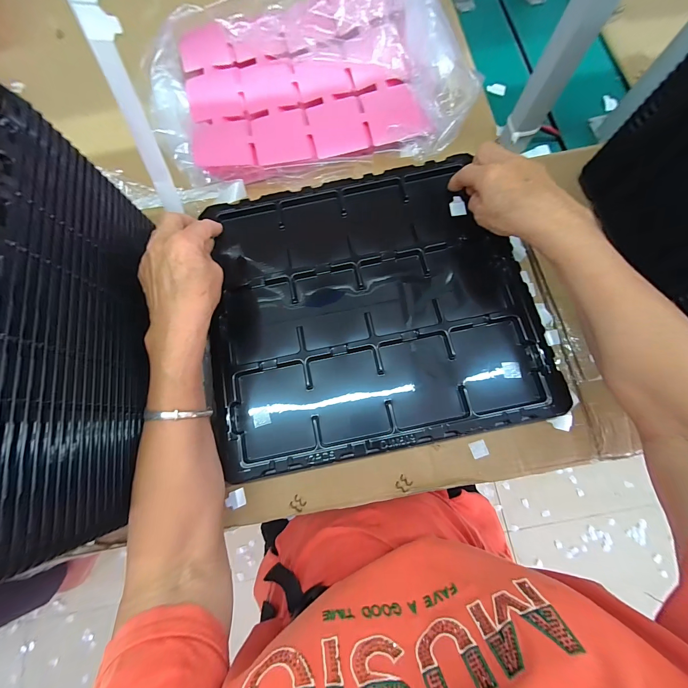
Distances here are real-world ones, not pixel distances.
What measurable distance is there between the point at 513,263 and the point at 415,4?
378 millimetres

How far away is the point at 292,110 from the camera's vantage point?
1.449 ft

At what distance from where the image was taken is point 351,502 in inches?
13.23

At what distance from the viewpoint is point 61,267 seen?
23.2 centimetres

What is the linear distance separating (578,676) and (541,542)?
3.728 ft

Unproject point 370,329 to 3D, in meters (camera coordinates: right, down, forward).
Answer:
(0.031, -0.017, 0.343)

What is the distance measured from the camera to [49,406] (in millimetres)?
205

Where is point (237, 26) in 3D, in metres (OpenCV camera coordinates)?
(-0.166, -0.493, 0.464)

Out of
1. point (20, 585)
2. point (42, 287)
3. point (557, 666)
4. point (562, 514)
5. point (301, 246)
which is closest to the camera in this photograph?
point (557, 666)

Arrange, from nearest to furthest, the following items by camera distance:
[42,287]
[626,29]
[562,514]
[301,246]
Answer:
[42,287] < [301,246] < [626,29] < [562,514]

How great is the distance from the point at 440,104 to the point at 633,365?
413mm

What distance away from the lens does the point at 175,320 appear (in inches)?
10.24

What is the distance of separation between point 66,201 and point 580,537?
150.2 centimetres

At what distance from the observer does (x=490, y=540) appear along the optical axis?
1.409ft

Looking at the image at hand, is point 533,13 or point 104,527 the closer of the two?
point 104,527

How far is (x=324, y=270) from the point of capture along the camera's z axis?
14.44 inches

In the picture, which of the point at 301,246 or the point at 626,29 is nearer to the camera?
the point at 301,246

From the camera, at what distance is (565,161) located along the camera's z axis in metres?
0.419

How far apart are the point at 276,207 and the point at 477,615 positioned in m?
0.438

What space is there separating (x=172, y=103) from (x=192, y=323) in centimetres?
40.9

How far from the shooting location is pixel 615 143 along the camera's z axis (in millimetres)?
357

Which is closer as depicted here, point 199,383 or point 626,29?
point 199,383

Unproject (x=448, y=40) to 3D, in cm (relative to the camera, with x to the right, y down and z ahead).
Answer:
(13.7, -39.7, 39.0)
